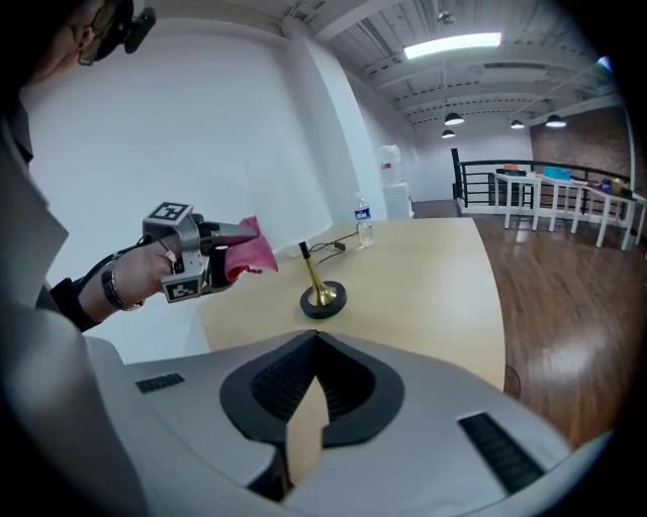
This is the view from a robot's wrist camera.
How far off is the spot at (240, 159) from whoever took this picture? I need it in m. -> 0.755 metres
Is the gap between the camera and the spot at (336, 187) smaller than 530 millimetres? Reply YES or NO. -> NO
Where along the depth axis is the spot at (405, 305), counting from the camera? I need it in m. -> 0.314 metres
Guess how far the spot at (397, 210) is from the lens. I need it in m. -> 1.690 metres
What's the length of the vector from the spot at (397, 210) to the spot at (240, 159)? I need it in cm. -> 170.8 centimetres
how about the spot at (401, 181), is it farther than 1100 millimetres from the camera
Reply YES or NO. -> YES
